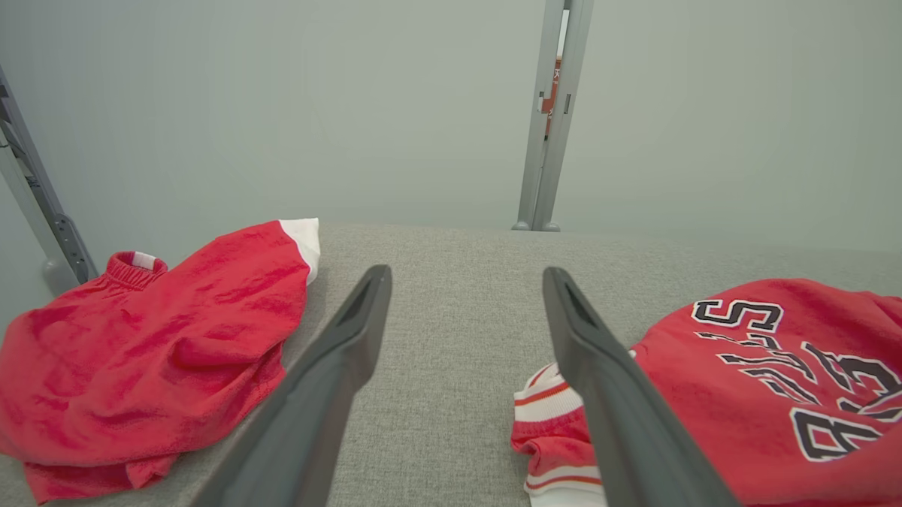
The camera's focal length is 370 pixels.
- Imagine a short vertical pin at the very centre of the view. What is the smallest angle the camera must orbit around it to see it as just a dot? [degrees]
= 59
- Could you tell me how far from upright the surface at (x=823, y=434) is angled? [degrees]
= 58
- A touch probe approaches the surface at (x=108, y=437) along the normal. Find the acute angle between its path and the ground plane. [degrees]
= 64
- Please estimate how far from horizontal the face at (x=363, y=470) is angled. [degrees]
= 0
